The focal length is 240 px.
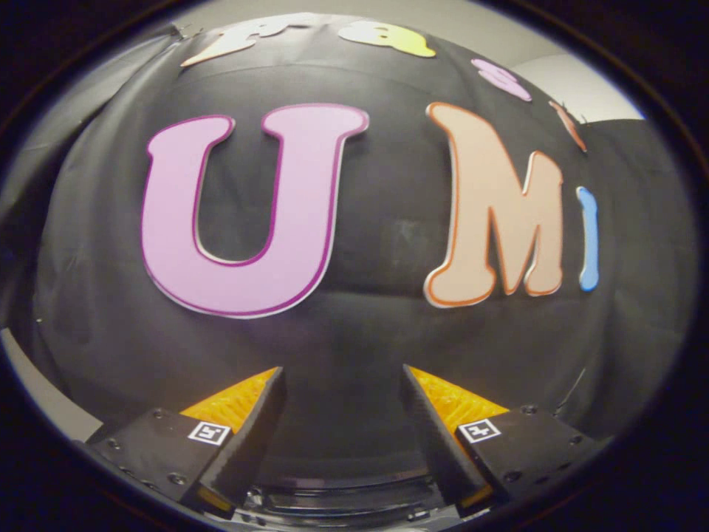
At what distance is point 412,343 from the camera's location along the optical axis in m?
0.28

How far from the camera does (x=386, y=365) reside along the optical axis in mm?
273

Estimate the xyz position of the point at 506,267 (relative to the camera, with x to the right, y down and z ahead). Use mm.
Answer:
(208, 1, 284)

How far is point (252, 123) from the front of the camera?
0.770 feet

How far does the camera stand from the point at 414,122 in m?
0.26

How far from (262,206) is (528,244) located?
0.36 metres

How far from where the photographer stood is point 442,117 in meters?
0.25

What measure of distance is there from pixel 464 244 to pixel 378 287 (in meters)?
0.12

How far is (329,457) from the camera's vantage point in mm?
270

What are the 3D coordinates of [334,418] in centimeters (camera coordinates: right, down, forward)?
(-2.7, 23.9, 26.8)

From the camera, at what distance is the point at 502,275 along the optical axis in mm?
286

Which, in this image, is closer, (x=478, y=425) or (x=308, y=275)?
(x=478, y=425)

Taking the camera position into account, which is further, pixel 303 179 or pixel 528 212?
pixel 528 212

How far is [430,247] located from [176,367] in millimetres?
377

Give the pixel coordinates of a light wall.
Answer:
(580,85)

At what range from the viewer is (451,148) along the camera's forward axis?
25.4 centimetres

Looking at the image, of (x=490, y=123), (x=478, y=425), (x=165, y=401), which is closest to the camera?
(x=478, y=425)

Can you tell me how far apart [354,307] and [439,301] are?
0.10 m
